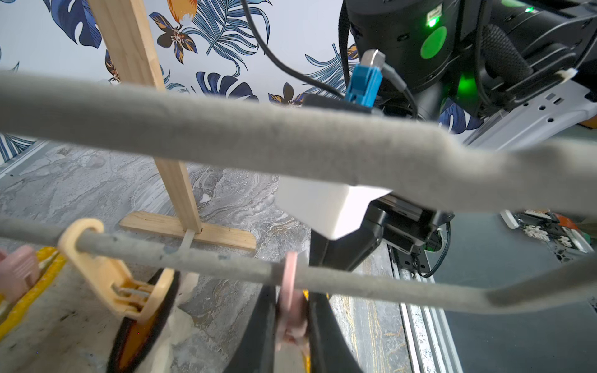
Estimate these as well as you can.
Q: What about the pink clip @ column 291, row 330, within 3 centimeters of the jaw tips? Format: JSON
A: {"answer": true}
